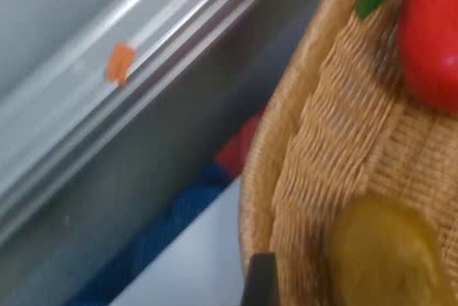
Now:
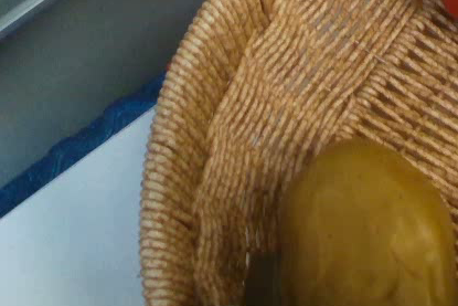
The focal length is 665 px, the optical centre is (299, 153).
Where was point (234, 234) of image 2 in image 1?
[297, 267]
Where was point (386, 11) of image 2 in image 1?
[375, 104]
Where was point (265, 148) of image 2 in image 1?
[308, 207]
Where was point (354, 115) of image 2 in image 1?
[365, 176]
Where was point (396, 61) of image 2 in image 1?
[387, 136]
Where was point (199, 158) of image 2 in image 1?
[269, 219]
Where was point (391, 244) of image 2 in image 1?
[397, 254]
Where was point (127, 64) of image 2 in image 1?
[183, 163]
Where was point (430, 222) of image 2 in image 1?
[420, 237]
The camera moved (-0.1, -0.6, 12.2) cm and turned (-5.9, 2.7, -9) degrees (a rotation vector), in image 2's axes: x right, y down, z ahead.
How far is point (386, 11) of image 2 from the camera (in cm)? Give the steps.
In image 1: (375, 104)
Lens distortion: small
With the camera's turn undone = (375, 104) rotated by (5.9, -2.7, 9) degrees = (356, 45)
Disparity in y = 45 - 11 = 34 px
Pixels from centre = 45 - 153 = -108 px
Depth = (focal length * move down - pixels from centre * move ahead) / disparity = (665 * (-0.6) - (-108) * 12.2) / 34 = (-399 - (-1317.6)) / 34 = 918.6 / 34 = 27.0 cm
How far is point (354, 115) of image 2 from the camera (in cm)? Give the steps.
In image 1: (365, 176)
Lens distortion: small
With the camera's turn undone = (365, 176) rotated by (5.9, -2.7, 9) degrees = (335, 115)
Disparity in x = 335 - 354 = -19 px
Pixels from centre = 335 - 299 = 36 px
Depth = (focal length * move right - pixels from centre * move ahead) / disparity = (665 * (-0.1) - 36 * 12.2) / (-19) = (-66.5 - 439.2) / (-19) = -505.7 / (-19) = 26.6 cm
